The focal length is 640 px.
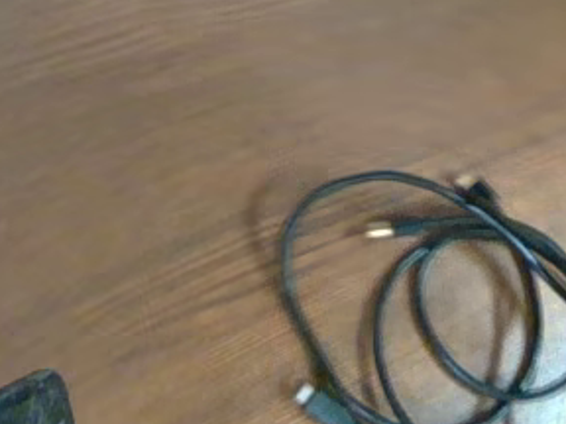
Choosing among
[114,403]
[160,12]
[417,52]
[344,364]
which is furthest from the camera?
[417,52]

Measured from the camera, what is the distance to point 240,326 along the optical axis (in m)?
0.365

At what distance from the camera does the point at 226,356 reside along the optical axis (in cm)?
35.9

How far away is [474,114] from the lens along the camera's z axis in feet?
1.449

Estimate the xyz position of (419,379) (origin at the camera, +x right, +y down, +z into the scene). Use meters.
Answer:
(0.081, 0.099, 0.372)

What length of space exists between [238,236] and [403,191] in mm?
111

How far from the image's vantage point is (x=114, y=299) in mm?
359

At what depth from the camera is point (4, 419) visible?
0.085 m

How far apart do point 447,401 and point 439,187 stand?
134mm

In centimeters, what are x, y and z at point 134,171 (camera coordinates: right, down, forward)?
(-8.2, -2.3, 38.5)

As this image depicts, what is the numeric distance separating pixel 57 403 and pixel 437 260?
328 mm

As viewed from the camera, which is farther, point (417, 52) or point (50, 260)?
point (417, 52)

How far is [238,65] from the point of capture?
42.0 centimetres

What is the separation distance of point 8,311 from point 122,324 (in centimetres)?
5.5

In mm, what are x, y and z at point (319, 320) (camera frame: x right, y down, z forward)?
(23, 63, 374)

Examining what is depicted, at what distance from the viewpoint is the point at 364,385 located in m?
0.366

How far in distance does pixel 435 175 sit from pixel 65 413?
0.349 meters

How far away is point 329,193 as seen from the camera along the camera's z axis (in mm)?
401

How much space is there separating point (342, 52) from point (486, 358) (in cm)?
22.5

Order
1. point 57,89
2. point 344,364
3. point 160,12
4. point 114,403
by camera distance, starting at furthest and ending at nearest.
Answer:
1. point 160,12
2. point 57,89
3. point 344,364
4. point 114,403

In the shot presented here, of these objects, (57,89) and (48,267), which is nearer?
(48,267)

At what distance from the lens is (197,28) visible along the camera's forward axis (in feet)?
1.389

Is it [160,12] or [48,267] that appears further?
[160,12]
